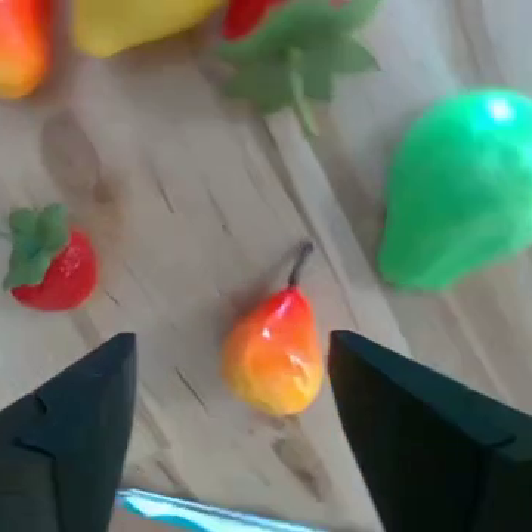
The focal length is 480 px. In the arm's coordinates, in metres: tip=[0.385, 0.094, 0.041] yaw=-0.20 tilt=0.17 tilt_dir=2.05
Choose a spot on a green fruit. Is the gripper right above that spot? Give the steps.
Green fruit: at (489, 157)
Where the gripper would land: (243, 289)
Offset right in the picture ≈ 0.062 m
Offset up in the picture ≈ 0.042 m
Picture right, in the arm's axes = (cos(yaw), sin(yaw)) = (cos(-0.20), sin(-0.20)) = (0.980, -0.199)
Picture up, in the arm's axes = (-sin(yaw), cos(yaw)) = (0.199, 0.980)
Move = offset right × picture right + offset up × picture up = 0.062 × (0.980, -0.199) + 0.042 × (0.199, 0.980) = (0.069, 0.029) m
New position = tip + move = (0.385, 0.094) + (0.069, 0.029) = (0.454, 0.123) m
Distance to move = √(0.069² + 0.029²) = 0.075 m
Lined up (within 0.02 m)? 0.075 ≥ 0.02, so no
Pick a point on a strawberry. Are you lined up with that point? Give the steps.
Strawberry: at (49, 281)
Where the gripper would land: (243, 289)
Offset right in the picture ≈ -0.056 m
Offset up in the picture ≈ 0.007 m
Picture right, in the arm's axes = (cos(yaw), sin(yaw)) = (cos(-0.20), sin(-0.20)) = (0.980, -0.199)
Picture up, in the arm's axes = (-sin(yaw), cos(yaw)) = (0.199, 0.980)
Move = offset right × picture right + offset up × picture up = -0.056 × (0.980, -0.199) + 0.007 × (0.199, 0.980) = (-0.053, 0.018) m
New position = tip + move = (0.385, 0.094) + (-0.053, 0.018) = (0.332, 0.112) m
Distance to move = √((-0.053)² + 0.018²) = 0.056 m
Lined up (within 0.02 m)? 0.056 ≥ 0.02, so no
